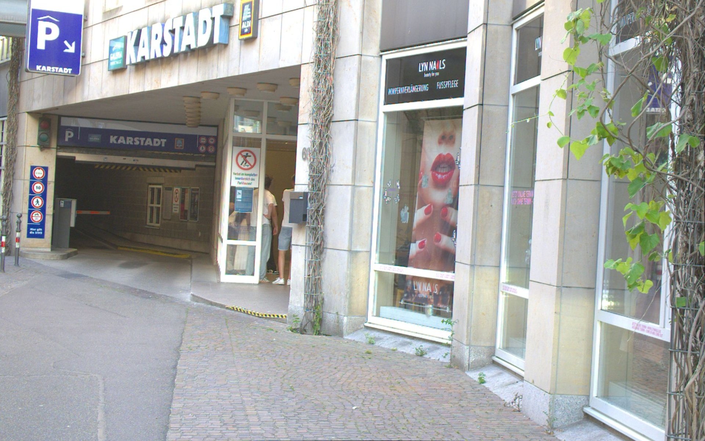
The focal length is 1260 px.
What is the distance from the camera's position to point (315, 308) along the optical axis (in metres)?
14.9

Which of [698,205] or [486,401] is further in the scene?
[486,401]

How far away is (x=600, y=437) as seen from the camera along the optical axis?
27.3 feet

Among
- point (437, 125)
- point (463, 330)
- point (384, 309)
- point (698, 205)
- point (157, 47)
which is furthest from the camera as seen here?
point (157, 47)

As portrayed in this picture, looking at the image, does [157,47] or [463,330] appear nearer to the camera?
[463,330]

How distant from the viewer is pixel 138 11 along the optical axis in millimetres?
22036

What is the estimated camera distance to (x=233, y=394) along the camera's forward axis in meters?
10.1

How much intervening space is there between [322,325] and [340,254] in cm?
86

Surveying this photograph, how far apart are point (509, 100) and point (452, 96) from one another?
1.76 metres

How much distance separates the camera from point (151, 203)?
36288mm

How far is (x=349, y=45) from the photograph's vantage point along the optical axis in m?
14.8

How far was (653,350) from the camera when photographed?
819cm

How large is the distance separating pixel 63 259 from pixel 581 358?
20.1 metres

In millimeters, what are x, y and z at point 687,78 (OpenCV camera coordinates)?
(1575, -640, 5874)

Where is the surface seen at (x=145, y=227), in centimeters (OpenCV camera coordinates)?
(-597, 34, 3675)

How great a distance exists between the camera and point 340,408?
9.53 meters

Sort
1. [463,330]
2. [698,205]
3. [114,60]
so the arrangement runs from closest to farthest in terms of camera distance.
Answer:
[698,205] < [463,330] < [114,60]

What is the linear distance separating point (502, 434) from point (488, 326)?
3.13 meters

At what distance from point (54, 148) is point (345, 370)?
1806cm

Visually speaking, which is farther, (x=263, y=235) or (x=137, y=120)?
(x=137, y=120)

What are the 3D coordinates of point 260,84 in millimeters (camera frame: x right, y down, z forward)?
(-1321, -1924, 18562)

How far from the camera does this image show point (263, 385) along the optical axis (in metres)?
10.5

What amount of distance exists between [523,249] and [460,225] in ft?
5.33
